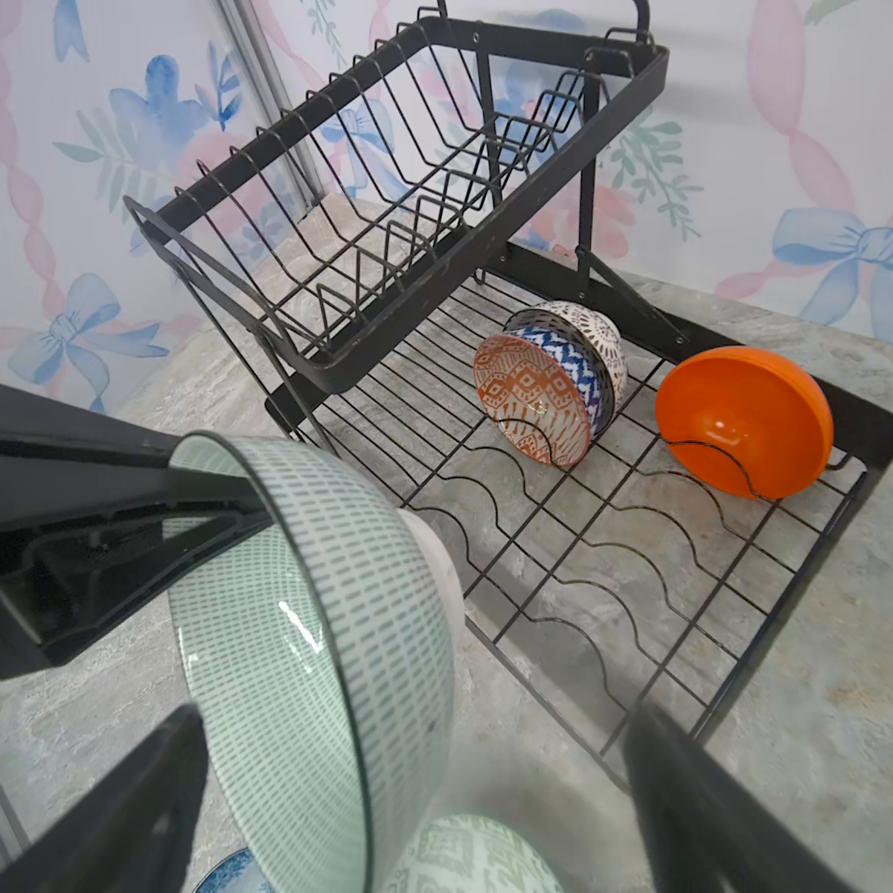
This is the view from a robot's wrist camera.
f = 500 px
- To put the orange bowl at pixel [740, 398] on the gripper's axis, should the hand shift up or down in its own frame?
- Down
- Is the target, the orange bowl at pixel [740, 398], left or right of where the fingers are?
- Right
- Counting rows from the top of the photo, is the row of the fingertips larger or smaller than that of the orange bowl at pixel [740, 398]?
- Larger
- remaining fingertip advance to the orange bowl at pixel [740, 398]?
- 26.1 cm
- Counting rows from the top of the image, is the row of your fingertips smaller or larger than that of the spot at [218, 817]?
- Smaller
